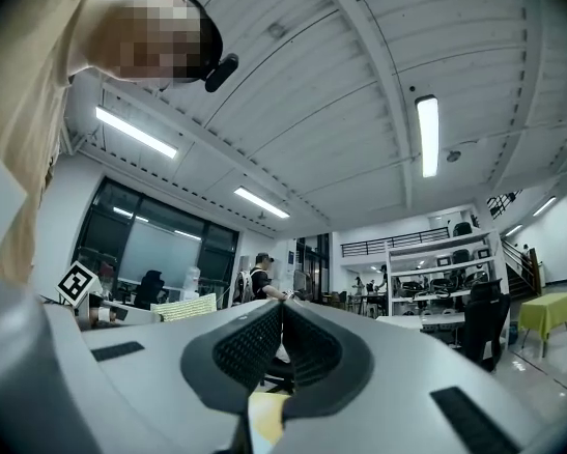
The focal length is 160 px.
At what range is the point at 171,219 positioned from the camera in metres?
3.36

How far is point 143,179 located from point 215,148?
2280 millimetres

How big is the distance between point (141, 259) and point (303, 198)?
3735 mm

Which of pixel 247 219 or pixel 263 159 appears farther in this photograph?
pixel 247 219

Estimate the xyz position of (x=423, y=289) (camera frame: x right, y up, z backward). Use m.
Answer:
(2.239, -1.024, -1.930)

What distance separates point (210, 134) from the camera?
1776mm

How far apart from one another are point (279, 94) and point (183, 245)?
3.68 metres

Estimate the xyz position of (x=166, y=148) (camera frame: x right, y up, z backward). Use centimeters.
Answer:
(-149.2, 98.4, -160.8)

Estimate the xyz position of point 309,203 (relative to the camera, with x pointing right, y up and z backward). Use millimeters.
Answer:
(557, 502, -3328)

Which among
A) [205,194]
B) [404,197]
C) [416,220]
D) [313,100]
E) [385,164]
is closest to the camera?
[313,100]

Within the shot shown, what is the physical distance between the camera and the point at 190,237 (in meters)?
3.62

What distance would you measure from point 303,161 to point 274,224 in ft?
8.56

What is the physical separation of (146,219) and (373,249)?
834.5 cm

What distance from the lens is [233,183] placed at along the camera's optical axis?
9.451ft

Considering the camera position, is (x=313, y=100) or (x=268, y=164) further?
(x=268, y=164)

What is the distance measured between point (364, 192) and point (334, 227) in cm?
140.4

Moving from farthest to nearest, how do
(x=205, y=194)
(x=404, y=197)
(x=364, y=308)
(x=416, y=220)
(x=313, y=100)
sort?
(x=416, y=220), (x=364, y=308), (x=205, y=194), (x=404, y=197), (x=313, y=100)

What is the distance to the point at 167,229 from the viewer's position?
3.25 m

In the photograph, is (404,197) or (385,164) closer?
(385,164)

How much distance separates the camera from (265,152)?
210.0 cm

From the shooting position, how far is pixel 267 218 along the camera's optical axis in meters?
4.22

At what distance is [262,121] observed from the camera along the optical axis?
1640mm

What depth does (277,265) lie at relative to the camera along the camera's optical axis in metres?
4.96
